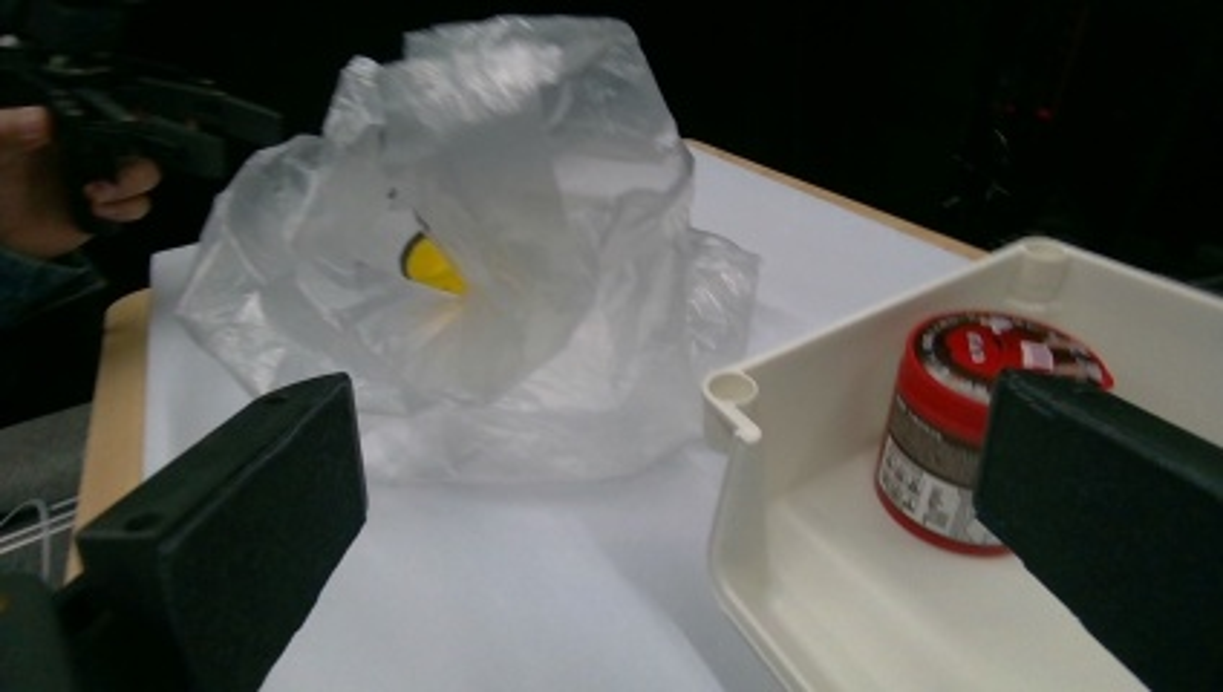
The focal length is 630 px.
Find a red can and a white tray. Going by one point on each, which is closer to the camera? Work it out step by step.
Red can: pixel (964, 431), depth ≈ 21.6 cm
White tray: pixel (806, 575), depth ≈ 24.3 cm
Depths: 21.6 < 24.3
Closer: red can
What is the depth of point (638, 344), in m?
0.268
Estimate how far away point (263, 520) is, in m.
0.065
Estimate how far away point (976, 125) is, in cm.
158.2
